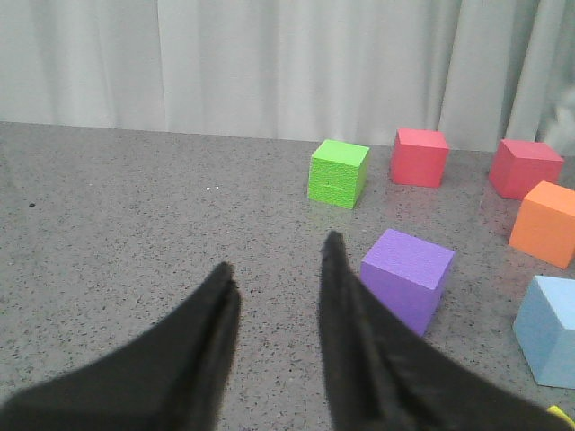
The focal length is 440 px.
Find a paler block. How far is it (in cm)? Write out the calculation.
Location: (544, 325)
Edges: (544, 277), (544, 384)
Apparent size = 384 - 277 = 107 px
Actual size: about 8.1 cm
Depth = focal length * actual size / apparent size = 440 * 8.1 / 107 = 33.3 cm
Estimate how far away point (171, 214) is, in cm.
51.5
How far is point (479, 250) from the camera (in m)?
0.482
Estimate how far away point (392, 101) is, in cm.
69.6
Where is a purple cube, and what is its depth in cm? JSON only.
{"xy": [404, 271], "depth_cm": 35.0}
